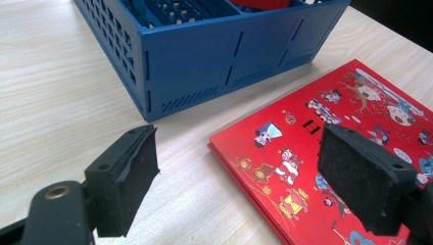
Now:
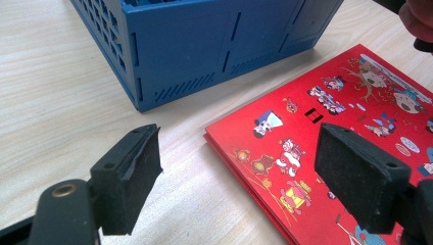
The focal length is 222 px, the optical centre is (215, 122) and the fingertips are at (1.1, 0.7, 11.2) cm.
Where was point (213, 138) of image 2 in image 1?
[217, 147]
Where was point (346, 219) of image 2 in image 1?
[342, 225]
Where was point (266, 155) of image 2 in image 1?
[266, 164]
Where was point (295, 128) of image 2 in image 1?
[294, 138]
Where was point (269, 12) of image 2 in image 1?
[269, 31]
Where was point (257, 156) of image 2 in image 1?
[258, 165]
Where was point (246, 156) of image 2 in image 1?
[247, 165]
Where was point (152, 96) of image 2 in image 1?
[160, 107]
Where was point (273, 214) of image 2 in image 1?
[272, 220]
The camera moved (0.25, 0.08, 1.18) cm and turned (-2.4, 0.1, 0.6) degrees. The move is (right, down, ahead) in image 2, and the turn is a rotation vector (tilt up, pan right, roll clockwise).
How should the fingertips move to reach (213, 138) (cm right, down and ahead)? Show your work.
Match in image 1: (217, 147)
Lens distortion: small
Corrected for the turn = (217, 147) rotated by (2.4, -0.1, -0.6) degrees = (217, 138)
Parallax in x = 217 - 213 = 4 px, too small to triangulate
Estimated depth ≈ 16.4 cm
Right of the camera = (x - centre x) * depth / focal length = (213 - 215) * 16.4 / 222 = -0.1 cm
Down from the camera = (y - centre y) * depth / focal length = (138 - 122) * 16.4 / 222 = 1.2 cm
Offset = (right, down, depth) - fingertips = (-0.1, 1.2, 16.4) - (1.1, 0.7, 11.2) = (-1.2, 0.5, 5.2) cm
If I closed now, would that point be between the fingertips? no
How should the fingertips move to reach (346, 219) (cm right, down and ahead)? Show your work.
Match in image 1: (342, 225)
Lens distortion: small
Corrected for the turn = (342, 225) rotated by (2.4, -0.1, -0.6) degrees = (340, 213)
Parallax in x = 340 - 346 = -6 px, too small to triangulate
Estimated depth ≈ 14.3 cm
Right of the camera ≈ 8.5 cm
Down from the camera ≈ 6.4 cm
Offset = (right, down, depth) - fingertips = (8.5, 6.4, 14.3) - (1.1, 0.7, 11.2) = (7.4, 5.7, 3.1) cm
If I closed now, would that point be between the fingertips? no
